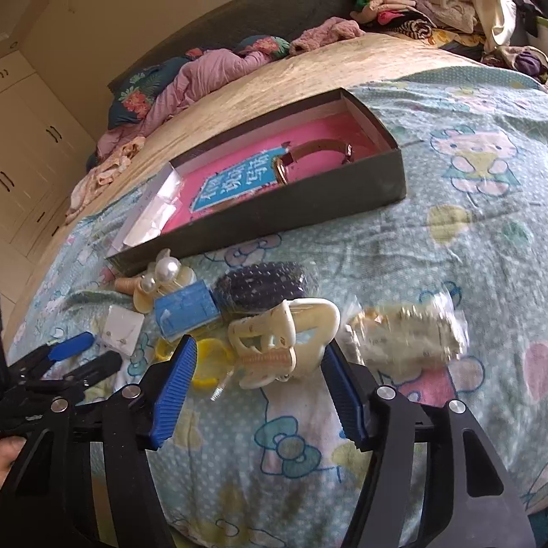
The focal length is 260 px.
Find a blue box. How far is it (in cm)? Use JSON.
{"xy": [187, 312], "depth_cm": 16.5}
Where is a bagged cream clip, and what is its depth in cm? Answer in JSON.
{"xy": [407, 332], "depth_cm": 10.6}
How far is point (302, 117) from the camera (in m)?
0.310
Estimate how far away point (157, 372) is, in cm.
8.5
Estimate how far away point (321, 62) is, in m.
0.613
